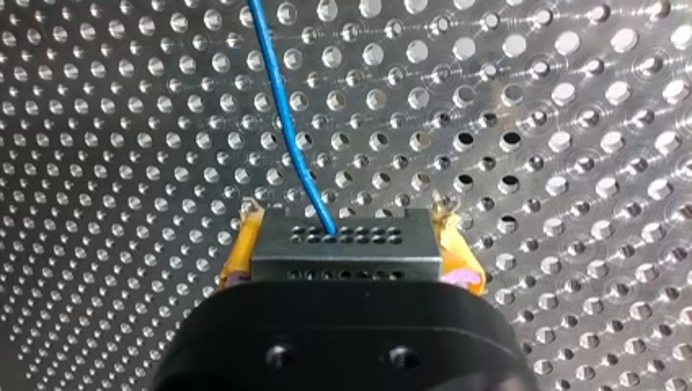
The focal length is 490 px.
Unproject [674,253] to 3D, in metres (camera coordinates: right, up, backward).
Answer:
(0.141, -0.019, -0.212)

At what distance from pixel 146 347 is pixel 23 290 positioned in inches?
4.50

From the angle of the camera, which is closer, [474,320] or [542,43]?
[474,320]

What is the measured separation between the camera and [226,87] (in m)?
0.255

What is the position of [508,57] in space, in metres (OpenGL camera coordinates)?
(0.066, 0.063, -0.204)

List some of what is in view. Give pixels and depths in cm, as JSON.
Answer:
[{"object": "grey connector", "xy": [346, 245], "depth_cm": 11.2}]

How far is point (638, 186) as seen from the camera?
0.206 m

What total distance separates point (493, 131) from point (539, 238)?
0.055 m

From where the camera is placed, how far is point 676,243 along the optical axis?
0.691 feet

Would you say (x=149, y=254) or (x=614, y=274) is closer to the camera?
(x=614, y=274)

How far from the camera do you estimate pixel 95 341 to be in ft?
1.251

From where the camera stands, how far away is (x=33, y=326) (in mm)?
396

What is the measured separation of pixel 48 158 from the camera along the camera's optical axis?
1.048ft

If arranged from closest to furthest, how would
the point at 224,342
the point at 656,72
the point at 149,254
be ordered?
the point at 224,342 → the point at 656,72 → the point at 149,254

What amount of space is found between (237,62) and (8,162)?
7.85 inches

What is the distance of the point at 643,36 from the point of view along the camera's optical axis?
0.186 m

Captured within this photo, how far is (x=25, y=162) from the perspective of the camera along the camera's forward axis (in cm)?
32.8

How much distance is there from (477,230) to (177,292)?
0.661 feet
